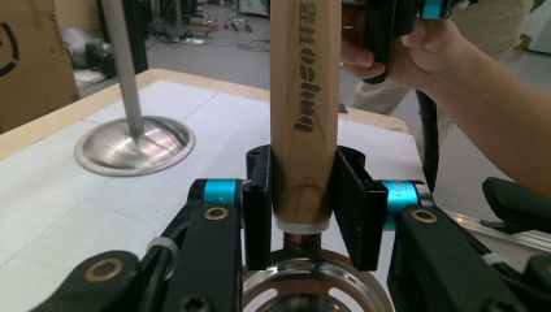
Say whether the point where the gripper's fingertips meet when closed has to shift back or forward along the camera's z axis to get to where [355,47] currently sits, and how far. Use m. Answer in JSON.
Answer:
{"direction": "forward", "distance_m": 0.121}

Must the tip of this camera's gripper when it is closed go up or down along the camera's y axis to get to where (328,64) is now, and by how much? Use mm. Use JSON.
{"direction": "up", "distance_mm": 34}

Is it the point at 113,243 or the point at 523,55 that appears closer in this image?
the point at 113,243

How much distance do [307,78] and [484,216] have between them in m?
1.732

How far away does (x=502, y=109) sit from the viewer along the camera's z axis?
0.884 feet

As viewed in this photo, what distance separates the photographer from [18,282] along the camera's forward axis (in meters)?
0.219

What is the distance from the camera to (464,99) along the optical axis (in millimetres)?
272

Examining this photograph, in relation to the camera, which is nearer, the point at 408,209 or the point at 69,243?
the point at 408,209

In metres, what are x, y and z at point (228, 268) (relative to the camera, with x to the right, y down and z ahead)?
(-0.009, 0.021, 0.053)

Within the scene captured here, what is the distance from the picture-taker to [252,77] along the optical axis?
262.2 centimetres

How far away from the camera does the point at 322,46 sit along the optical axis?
8.2 centimetres

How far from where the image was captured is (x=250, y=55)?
3195mm

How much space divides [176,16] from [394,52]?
379.1 cm

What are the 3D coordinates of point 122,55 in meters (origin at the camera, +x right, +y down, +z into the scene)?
(-0.173, -0.114, 0.316)

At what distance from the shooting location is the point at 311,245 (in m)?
0.089

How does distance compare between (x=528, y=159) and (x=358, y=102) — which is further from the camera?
(x=358, y=102)

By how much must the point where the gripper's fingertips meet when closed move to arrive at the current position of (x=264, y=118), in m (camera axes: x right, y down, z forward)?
(-0.029, -0.071, 0.374)

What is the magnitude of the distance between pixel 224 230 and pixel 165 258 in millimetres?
14

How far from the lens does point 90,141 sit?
14.67 inches

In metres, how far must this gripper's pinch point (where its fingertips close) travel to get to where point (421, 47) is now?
0.186

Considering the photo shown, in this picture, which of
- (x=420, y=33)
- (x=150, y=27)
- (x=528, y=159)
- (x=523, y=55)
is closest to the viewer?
(x=420, y=33)

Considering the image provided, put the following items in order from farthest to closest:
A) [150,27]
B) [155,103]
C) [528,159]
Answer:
[150,27] > [155,103] > [528,159]

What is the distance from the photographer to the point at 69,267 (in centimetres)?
23.3

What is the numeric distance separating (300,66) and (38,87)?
1.887 meters

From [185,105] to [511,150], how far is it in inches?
18.04

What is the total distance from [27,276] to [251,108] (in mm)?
378

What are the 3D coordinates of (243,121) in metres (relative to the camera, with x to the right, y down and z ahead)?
(-0.053, -0.058, 0.471)
